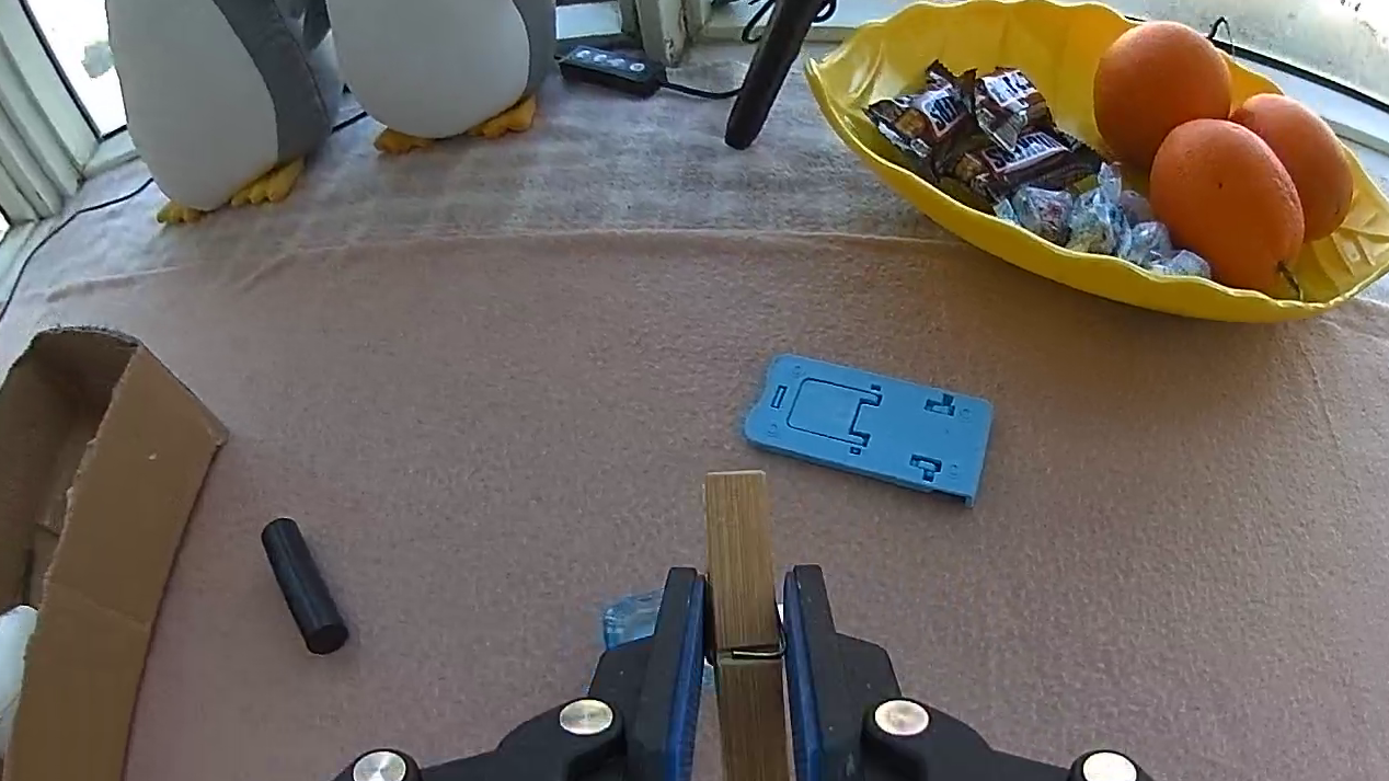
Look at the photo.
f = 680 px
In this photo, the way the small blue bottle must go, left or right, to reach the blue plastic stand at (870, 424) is right.
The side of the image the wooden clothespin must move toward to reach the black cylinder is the left.
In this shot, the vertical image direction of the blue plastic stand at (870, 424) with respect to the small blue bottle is up.
